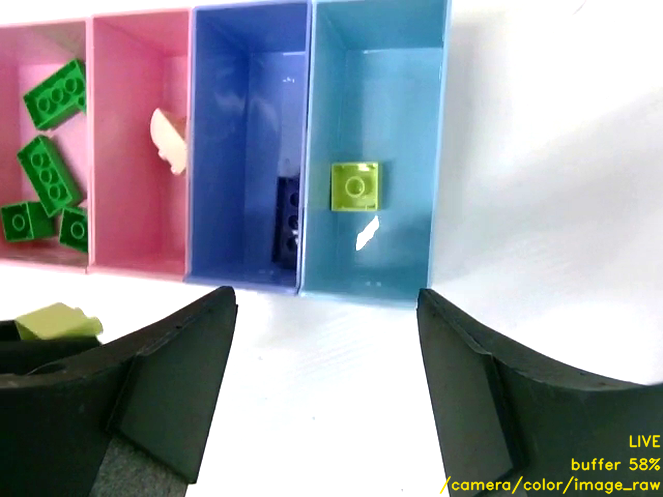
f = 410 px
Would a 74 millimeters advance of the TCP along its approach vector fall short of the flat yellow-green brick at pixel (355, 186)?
yes

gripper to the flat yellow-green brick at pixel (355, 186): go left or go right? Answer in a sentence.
For alignment with the flat yellow-green brick at pixel (355, 186), the direction of travel is right.

